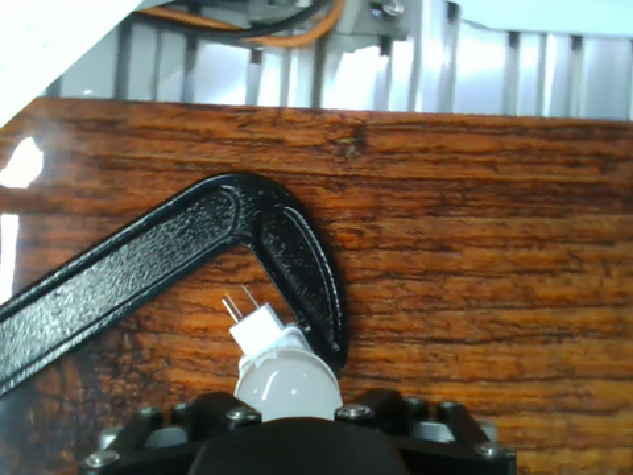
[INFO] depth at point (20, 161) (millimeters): 357
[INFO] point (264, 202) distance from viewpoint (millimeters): 353
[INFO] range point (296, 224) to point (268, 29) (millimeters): 117
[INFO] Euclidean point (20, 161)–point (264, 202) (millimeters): 149
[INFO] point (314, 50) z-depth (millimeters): 368
